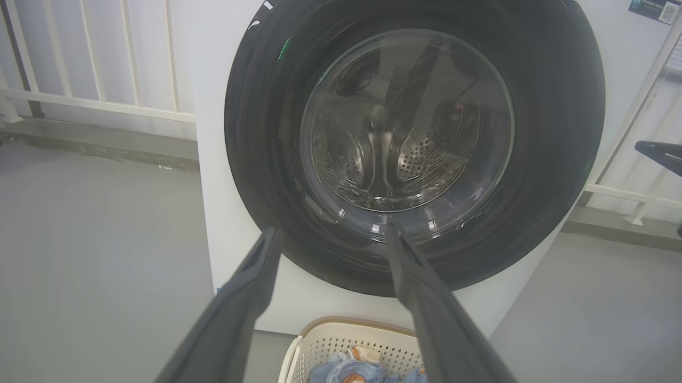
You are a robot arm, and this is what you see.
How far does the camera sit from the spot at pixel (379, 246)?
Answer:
16.6 in.
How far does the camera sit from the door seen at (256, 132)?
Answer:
13.4 in.
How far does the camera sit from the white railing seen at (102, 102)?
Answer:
44.9 in.
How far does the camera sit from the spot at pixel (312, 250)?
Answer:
16.3 in.
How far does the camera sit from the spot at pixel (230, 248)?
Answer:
18.1 in.
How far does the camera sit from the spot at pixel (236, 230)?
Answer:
17.4 in.
